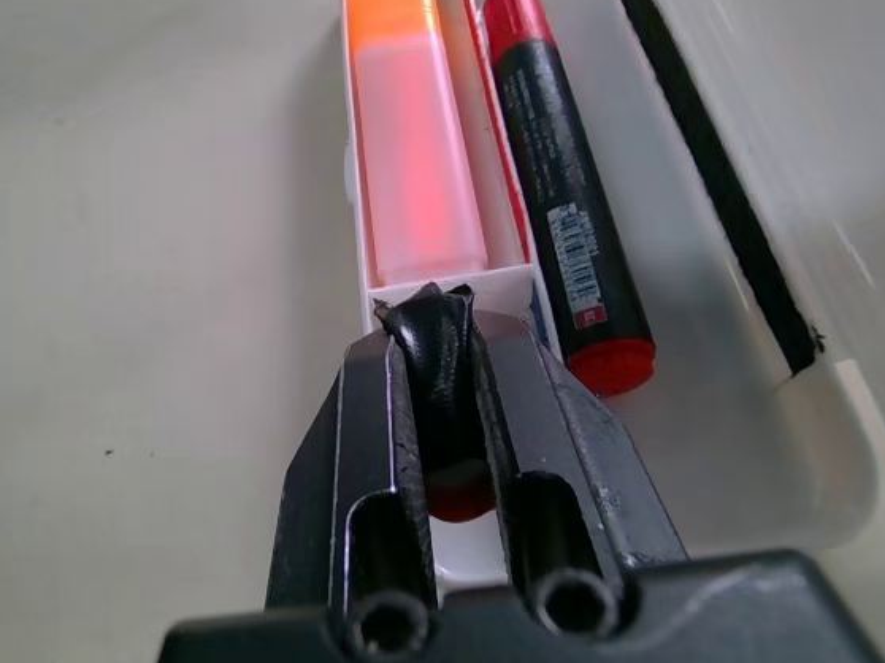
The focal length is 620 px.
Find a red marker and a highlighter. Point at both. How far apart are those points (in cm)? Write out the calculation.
Red marker: pixel (562, 208), depth ≈ 13.5 cm
Highlighter: pixel (408, 145), depth ≈ 14.8 cm
Gap across the image ≈ 3.7 cm
Depth gap = 14.8 - 13.5 = 1.3 cm
Straight-line distance = √(gap across the image² + depth gap²) = √(3.7² + 1.3²) = 3.9 cm
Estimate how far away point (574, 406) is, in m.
0.071
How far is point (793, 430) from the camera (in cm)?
12.4
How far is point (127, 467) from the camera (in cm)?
13.8
